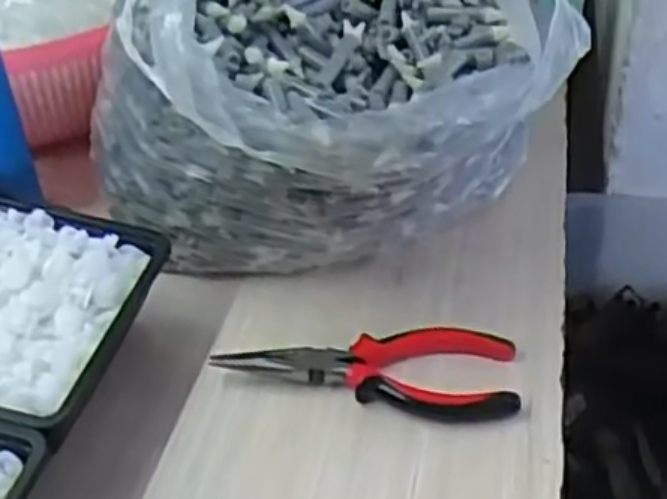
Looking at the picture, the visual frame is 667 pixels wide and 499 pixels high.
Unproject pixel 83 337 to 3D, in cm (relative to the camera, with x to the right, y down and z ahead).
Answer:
(-12.7, 4.5, 46.5)

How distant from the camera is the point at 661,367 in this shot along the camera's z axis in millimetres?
740

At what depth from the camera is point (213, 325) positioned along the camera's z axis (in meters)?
0.537

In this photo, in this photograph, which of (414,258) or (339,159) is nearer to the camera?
(339,159)

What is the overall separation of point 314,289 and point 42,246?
0.156 meters

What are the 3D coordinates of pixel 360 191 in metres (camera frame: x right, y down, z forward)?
(0.014, -0.030, 0.463)

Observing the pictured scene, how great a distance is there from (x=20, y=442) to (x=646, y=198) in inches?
20.55

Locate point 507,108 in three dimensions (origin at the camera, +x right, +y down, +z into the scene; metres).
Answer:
(0.091, -0.073, 0.466)

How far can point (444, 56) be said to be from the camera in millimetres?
485

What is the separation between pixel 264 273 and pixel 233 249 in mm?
28

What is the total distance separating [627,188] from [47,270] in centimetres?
46.2

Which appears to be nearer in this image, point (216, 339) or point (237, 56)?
point (237, 56)

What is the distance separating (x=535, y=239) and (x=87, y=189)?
0.319m

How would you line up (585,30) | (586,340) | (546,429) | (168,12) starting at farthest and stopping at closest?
1. (586,340)
2. (585,30)
3. (546,429)
4. (168,12)

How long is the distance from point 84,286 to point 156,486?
0.370ft

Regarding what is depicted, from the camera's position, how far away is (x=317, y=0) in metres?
0.519

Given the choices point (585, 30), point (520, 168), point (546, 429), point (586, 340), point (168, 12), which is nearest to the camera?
point (168, 12)

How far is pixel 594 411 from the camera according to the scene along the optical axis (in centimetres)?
73.0

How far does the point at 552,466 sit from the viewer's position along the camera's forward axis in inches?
17.73

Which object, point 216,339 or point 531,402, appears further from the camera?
point 216,339

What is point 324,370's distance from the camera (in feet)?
1.591

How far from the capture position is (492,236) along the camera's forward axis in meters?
0.590

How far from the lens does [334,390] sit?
1.584 ft
